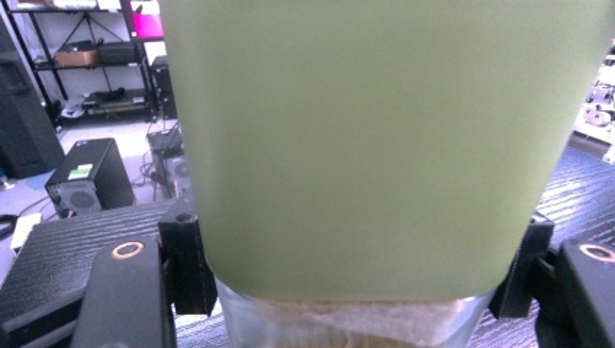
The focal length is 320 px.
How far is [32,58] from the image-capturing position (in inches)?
84.33

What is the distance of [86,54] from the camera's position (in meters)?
2.20

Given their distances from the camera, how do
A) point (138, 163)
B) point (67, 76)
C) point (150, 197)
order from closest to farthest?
point (150, 197) < point (138, 163) < point (67, 76)

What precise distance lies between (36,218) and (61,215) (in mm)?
203

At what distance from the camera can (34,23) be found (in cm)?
228.0

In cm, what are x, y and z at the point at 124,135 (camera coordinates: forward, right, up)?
(226.5, -132.9, 28.3)

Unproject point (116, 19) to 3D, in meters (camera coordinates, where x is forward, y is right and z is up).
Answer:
(2.436, -1.490, 1.211)

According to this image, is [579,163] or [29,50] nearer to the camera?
[579,163]

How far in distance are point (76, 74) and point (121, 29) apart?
0.53 meters

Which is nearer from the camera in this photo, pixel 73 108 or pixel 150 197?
pixel 150 197

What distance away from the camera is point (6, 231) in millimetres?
1431

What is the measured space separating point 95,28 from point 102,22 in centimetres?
7.4

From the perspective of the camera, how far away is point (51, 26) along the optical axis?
2.34 metres

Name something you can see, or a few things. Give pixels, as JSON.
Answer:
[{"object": "green container", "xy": [385, 145]}]

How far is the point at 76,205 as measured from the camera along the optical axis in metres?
1.24

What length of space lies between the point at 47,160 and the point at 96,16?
1250 mm

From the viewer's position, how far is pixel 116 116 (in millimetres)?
2443

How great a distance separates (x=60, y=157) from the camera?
6.445 ft
